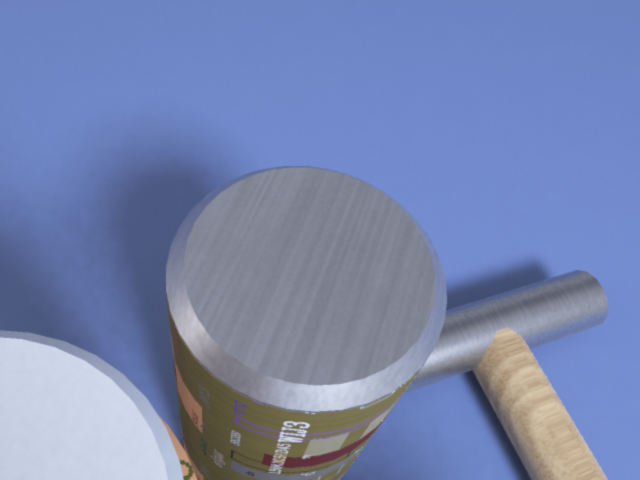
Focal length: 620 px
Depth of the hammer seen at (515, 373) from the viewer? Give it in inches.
9.6
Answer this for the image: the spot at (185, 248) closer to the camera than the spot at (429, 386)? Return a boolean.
True
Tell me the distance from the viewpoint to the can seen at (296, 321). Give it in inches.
5.2
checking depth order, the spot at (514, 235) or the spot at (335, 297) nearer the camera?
spot at (335, 297)
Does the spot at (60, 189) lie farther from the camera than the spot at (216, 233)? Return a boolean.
True
